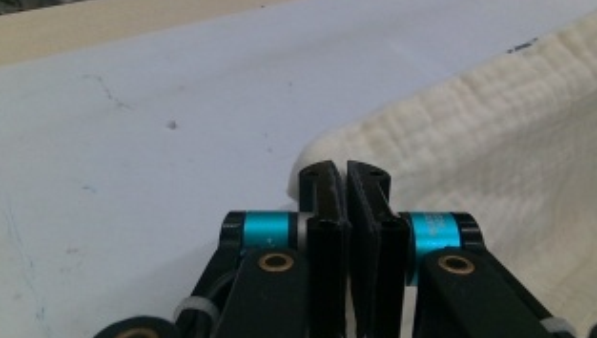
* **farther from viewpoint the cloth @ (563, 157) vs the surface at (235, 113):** the surface at (235, 113)
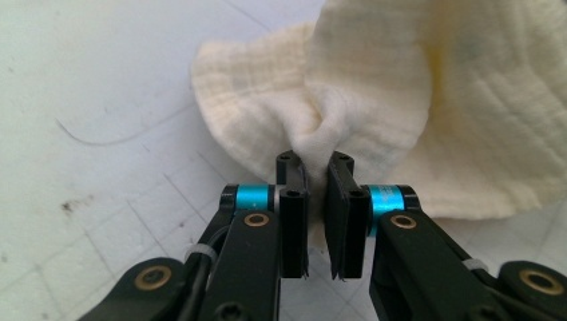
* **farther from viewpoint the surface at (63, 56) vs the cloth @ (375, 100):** the surface at (63, 56)
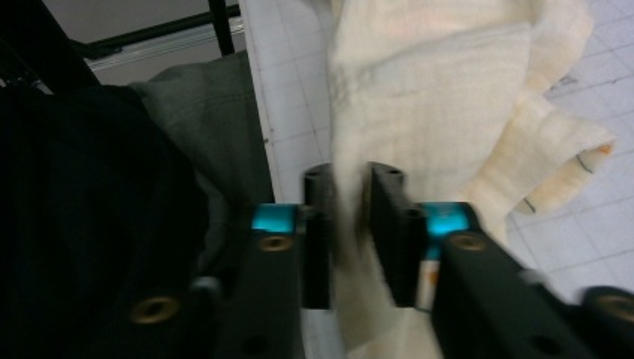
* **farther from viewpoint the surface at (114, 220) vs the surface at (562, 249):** the surface at (114, 220)
